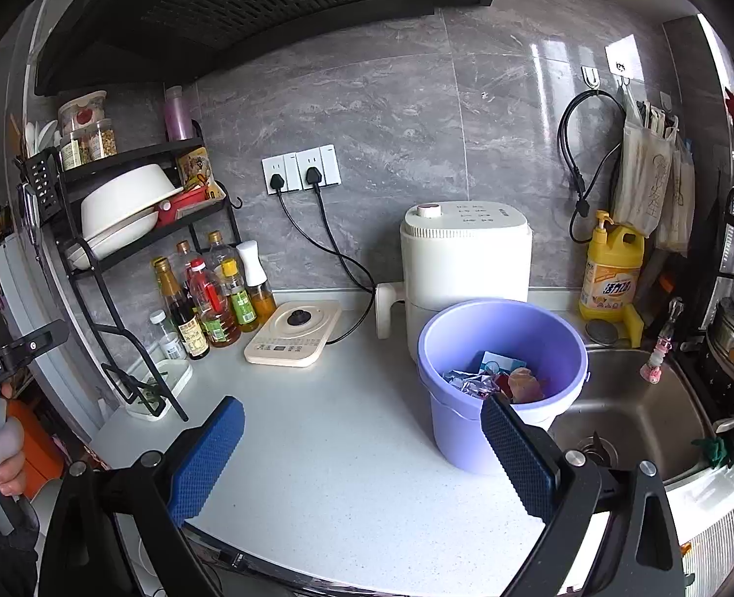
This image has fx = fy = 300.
Prompt: is the camera less than 0.91 m away from the black dish rack at <159, 238>
Response: Yes.

Prompt: how far between the purple bucket at <501, 381> and pixel <619, 273>
Response: Approx. 0.407 m.

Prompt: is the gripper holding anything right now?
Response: No, the jaws are open with nothing between them.

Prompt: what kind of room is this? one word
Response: Kitchen

Prompt: Give me the range from the camera to the purple bucket at <501, 381>.
Response: Approx. 0.332 m.

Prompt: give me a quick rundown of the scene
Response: A light countertop runs along a grey marbled wall, with a black rack of bowls and sauce bottles on the left and a metal sink on the right. A flat cream cooker, a white appliance and a purple bucket with wrappers inside sit on the counter. The two gripper jaws with blue pads reach in from the bottom.

